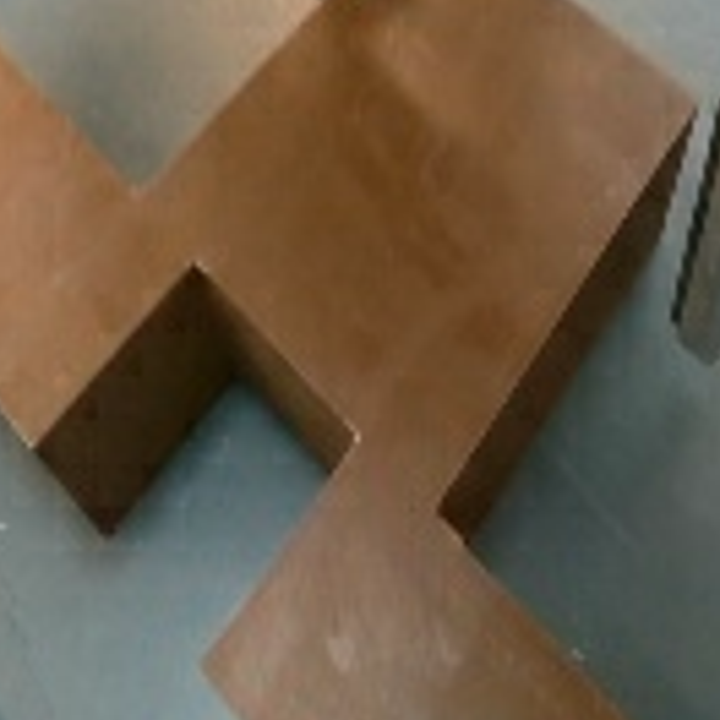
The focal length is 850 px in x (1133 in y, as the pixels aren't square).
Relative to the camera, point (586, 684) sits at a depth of 0.106 m.
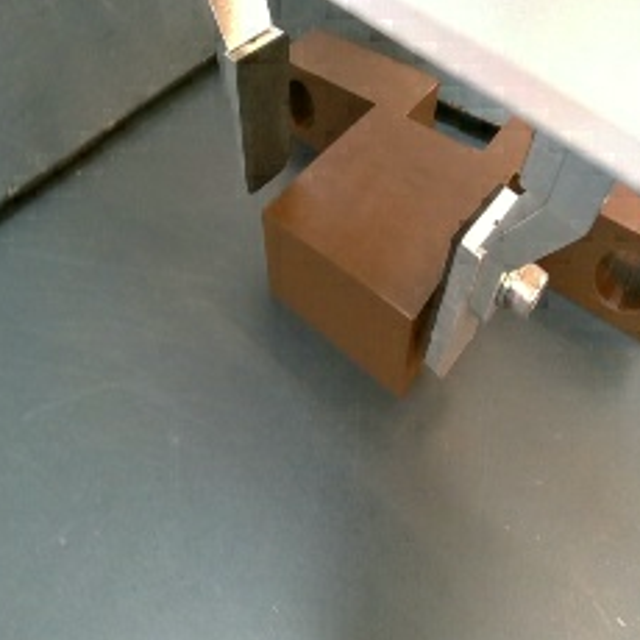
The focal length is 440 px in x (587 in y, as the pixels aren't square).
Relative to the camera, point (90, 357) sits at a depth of 0.155 m.
